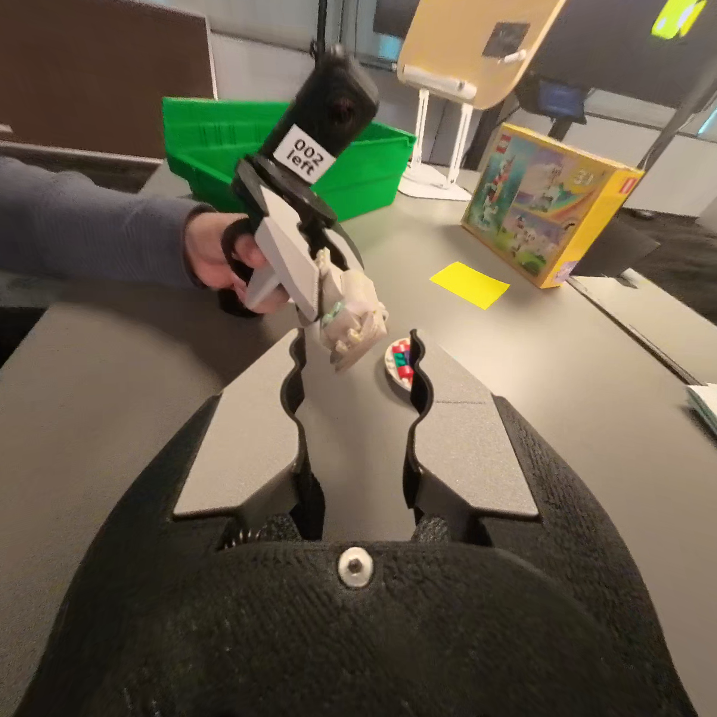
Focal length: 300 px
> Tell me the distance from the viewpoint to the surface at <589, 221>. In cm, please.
34.4
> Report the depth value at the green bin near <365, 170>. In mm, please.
416
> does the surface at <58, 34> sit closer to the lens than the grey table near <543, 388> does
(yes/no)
no
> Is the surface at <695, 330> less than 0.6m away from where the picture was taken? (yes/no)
yes
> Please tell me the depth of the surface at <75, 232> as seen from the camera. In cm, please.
25.7
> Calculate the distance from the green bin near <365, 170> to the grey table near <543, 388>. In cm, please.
35.7
